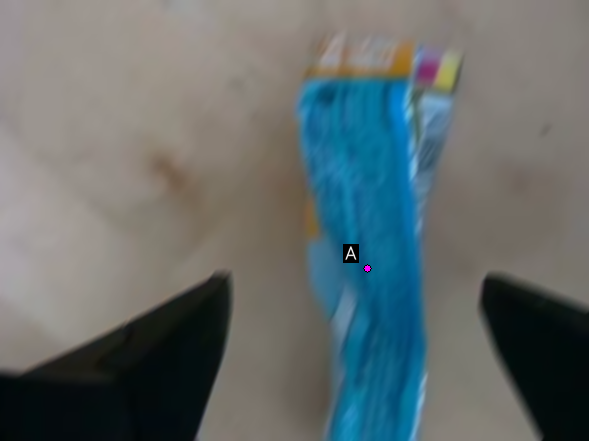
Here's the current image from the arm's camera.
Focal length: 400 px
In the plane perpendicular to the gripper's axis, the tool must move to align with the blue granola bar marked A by zero centimetres right and one centimetre up.
